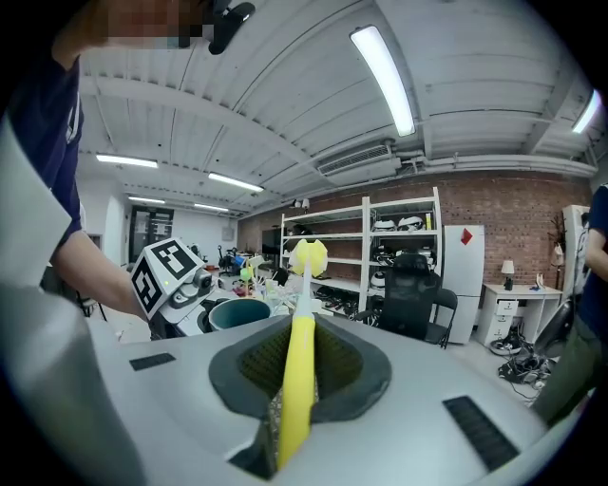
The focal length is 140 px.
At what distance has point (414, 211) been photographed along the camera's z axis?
1.916 metres

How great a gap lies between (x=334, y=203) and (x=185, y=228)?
18.401 feet

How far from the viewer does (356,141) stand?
1.610m

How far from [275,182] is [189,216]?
4.140m

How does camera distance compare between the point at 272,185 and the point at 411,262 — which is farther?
the point at 272,185

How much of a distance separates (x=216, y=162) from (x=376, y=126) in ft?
9.440

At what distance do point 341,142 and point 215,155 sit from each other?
7.300 ft

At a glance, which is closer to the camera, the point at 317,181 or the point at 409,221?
the point at 409,221

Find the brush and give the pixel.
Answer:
(296, 380)

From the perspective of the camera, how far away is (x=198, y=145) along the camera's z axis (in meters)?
1.792

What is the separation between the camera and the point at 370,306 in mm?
1926

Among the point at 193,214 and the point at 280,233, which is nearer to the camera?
the point at 280,233

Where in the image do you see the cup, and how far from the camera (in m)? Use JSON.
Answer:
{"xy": [240, 311], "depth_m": 0.195}

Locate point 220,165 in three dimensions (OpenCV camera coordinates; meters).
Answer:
(-1.720, -1.603, 2.492)

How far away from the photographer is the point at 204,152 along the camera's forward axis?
6.577 ft

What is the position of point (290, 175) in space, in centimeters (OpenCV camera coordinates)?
(-31.6, -151.1, 298.1)

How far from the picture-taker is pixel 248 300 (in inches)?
7.82

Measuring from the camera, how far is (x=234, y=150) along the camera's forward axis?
2074mm

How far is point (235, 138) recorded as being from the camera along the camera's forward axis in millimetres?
1783
